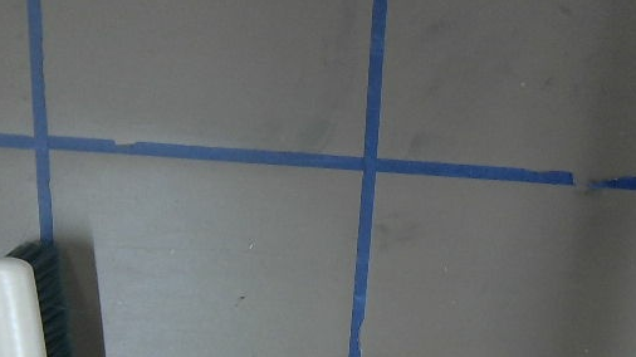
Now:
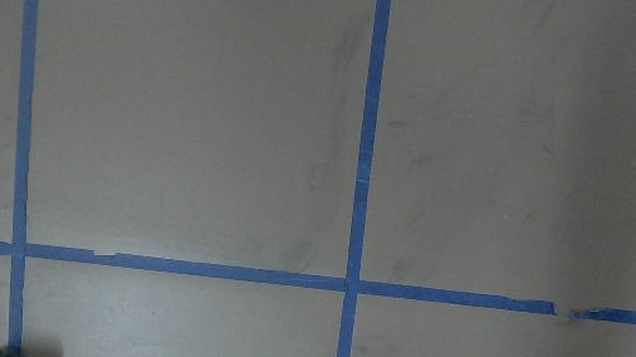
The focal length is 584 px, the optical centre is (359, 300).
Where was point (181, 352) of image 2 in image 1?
[207, 238]
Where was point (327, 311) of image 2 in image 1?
[347, 191]
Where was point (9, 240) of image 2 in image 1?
[31, 134]
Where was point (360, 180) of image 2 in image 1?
[374, 53]
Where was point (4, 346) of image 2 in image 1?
[37, 238]
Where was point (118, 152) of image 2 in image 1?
[130, 37]
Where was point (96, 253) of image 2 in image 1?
[116, 142]
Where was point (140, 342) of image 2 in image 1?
[166, 230]
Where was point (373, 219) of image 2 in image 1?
[389, 94]
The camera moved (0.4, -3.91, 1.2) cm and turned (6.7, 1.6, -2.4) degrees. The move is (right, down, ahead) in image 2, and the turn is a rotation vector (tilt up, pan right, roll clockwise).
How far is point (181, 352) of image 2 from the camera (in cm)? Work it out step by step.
Match in image 1: (207, 238)
Lens distortion: small
Without the rotation = (207, 238) rotated by (-6.7, -1.6, 2.4) degrees = (192, 300)
Parallax in y = 300 - 352 = -52 px
Pixels from centre = 300 - 300 = 0 px
Depth = (focal length · move down - pixels from centre · move ahead) / parallax = (584 · (-3.91) - 0 · 1.2) / (-52) = (-2283.44 - 0) / (-52) = -2283.44 / (-52) = 43.9 cm
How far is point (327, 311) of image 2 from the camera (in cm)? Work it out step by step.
Match in image 1: (347, 191)
Lens distortion: small
Without the rotation = (347, 191) rotated by (-6.7, -1.6, 2.4) degrees = (334, 260)
Parallax in y = 260 - 311 = -51 px
Pixels from centre = 260 - 300 = -40 px
Depth = (focal length · move down - pixels from centre · move ahead) / parallax = (584 · (-3.91) - (-40) · 1.2) / (-51) = (-2283.44 - (-48)) / (-51) = -2235.44 / (-51) = 43.8 cm
